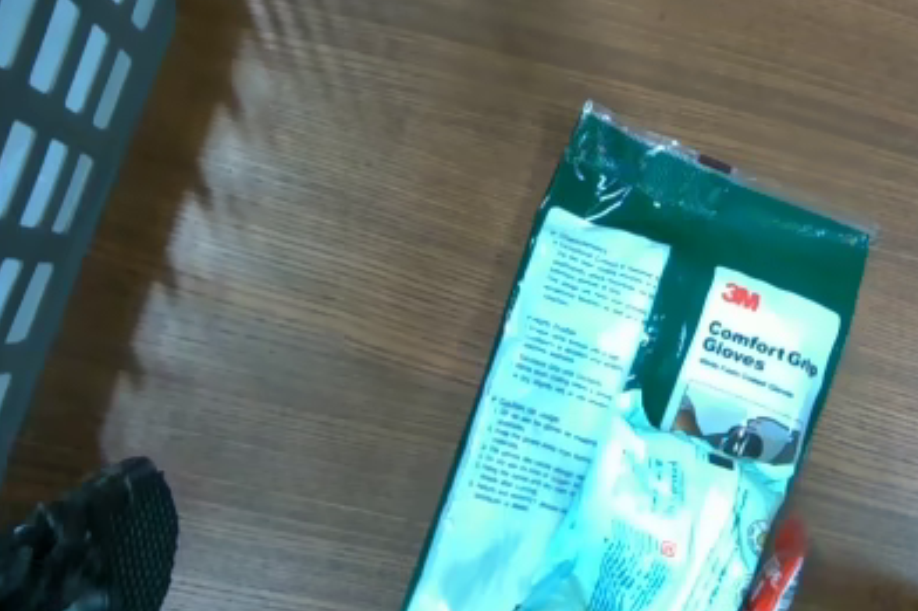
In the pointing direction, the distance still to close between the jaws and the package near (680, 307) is 7.3 inches.
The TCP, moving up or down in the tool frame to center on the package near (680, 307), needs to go 3.4 inches down.
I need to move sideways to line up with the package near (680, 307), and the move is 1.7 inches right.
